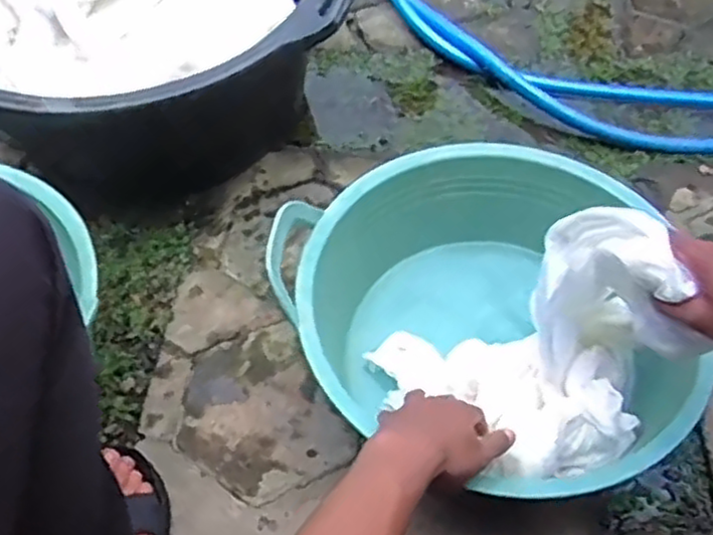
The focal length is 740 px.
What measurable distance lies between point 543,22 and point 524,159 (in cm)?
45.8

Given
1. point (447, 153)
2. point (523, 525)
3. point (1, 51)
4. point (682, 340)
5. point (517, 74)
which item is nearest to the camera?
point (682, 340)

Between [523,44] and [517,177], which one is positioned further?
[523,44]

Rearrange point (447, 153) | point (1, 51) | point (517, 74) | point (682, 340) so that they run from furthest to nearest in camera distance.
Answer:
point (517, 74), point (1, 51), point (447, 153), point (682, 340)

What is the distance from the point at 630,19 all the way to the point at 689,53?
0.132m

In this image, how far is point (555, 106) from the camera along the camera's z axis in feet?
3.394

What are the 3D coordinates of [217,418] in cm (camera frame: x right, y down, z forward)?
(-14.7, 16.1, 79.7)

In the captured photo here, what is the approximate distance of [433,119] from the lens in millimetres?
1079

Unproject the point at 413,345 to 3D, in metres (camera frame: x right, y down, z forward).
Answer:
(0.062, 0.084, 0.798)

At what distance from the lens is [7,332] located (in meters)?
0.419

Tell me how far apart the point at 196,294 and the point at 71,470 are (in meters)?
0.389

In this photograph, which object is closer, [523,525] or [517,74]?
[523,525]

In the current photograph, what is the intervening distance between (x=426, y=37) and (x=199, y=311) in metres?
0.555

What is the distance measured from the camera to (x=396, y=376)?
0.777 m

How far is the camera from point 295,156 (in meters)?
1.031

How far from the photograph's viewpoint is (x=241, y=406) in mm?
806

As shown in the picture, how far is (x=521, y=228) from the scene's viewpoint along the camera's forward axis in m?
0.896

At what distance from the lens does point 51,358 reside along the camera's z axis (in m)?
0.462

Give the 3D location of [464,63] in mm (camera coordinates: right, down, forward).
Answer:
(163, -309, 1116)

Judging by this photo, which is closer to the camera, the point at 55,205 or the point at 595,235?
the point at 595,235

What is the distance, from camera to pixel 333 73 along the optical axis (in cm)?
113.3

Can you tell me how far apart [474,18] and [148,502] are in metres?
0.890

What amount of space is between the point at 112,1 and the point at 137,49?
0.061 m
